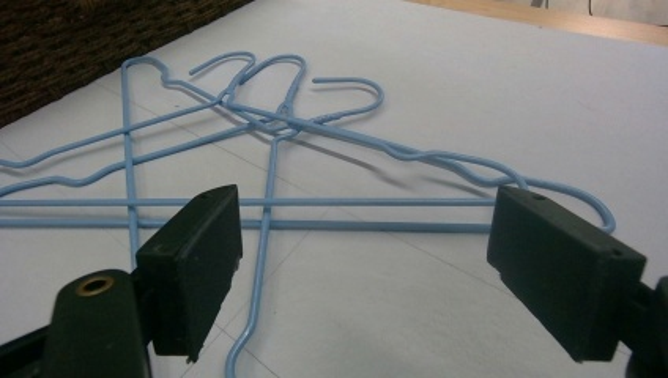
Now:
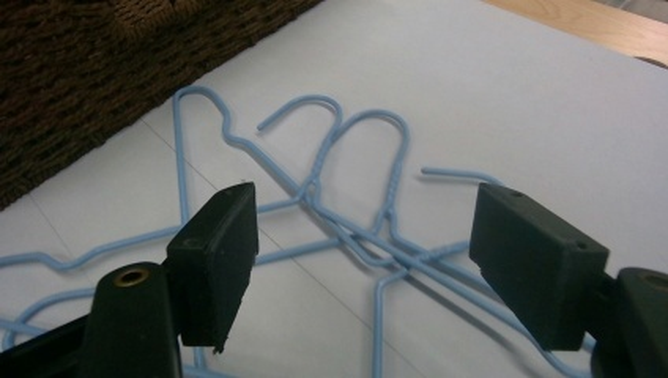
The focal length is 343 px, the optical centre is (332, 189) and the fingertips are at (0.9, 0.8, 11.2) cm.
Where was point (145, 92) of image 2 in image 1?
[97, 57]
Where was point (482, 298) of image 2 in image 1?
[358, 146]
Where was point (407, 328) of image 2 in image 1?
[298, 169]
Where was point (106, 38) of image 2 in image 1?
[63, 4]
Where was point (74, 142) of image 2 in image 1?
[34, 92]
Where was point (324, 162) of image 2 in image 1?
[239, 87]
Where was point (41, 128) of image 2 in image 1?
[6, 75]
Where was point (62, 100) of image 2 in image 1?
[25, 53]
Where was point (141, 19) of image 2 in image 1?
out of view
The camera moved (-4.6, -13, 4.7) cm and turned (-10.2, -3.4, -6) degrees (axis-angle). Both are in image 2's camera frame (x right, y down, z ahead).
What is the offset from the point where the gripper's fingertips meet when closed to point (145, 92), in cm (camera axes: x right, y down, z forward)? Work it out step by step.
In image 1: (97, 57)
Lens distortion: small
Without the rotation = (97, 57) rotated by (10.2, 3.4, 6) degrees = (124, -37)
Shift in y = -37 - 92 = -129 px
Pixels from centre = -37 - 189 = -226 px
Depth = (focal length * move down - pixels from centre * move ahead) / shift = (343 * (-13) - (-226) * 4.7) / (-129) = (-4459 - (-1062.2)) / (-129) = -3396.8 / (-129) = 26.3 cm
Right of the camera ~ -14.4 cm
Down from the camera ~ -7.6 cm
Offset = (right, down, depth) - fingertips = (-14.4, -7.6, 26.3) - (0.9, 0.8, 11.2) = (-15.3, -8.4, 15.1) cm
Between the fingers? no
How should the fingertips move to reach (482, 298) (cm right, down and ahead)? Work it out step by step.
In image 1: (358, 146)
Lens distortion: small
Without the rotation = (358, 146) rotated by (10.2, 3.4, 6) degrees = (388, 86)
Shift in y = 86 - 298 = -212 px
Pixels from centre = 86 - 189 = -103 px
Depth = (focal length * move down - pixels from centre * move ahead) / shift = (343 * (-13) - (-103) * 4.7) / (-212) = (-4459 - (-484.1)) / (-212) = -3974.9 / (-212) = 18.7 cm
Right of the camera = (x - centre x) * depth / focal length = (482 - 332) * 18.7 / 343 = 8.2 cm
Down from the camera = (y - centre y) * depth / focal length = (298 - 189) * 18.7 / 343 = 5.9 cm
Offset = (right, down, depth) - fingertips = (8.2, 5.9, 18.7) - (0.9, 0.8, 11.2) = (7.3, 5.1, 7.5) cm
Between the fingers? no
